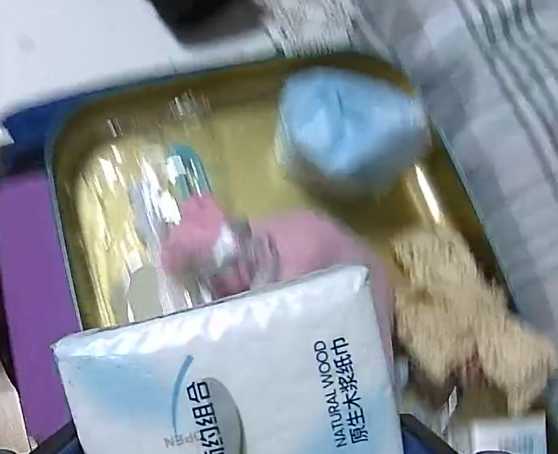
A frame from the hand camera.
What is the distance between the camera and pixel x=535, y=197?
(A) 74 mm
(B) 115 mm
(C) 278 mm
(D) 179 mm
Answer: C
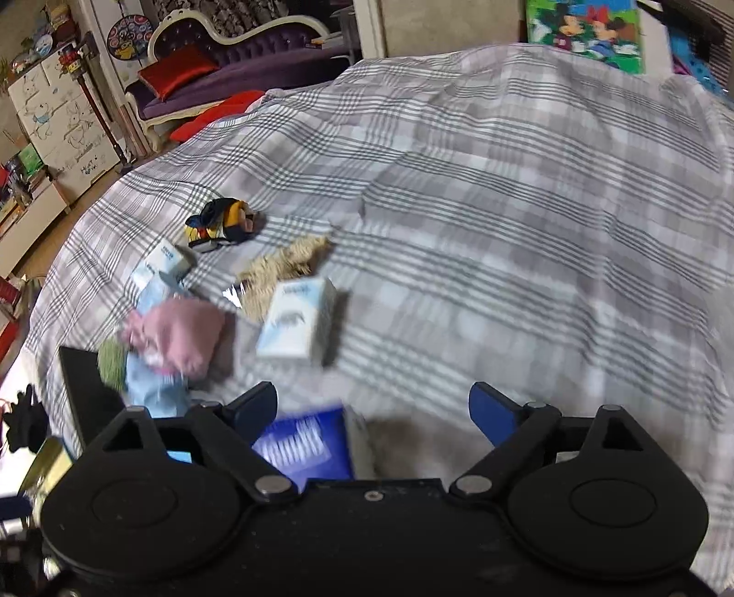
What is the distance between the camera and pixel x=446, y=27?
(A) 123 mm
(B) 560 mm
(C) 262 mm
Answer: B
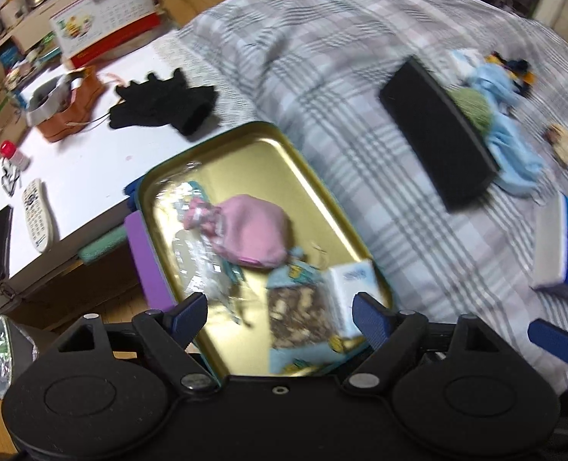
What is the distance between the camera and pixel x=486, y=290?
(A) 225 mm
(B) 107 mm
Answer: A
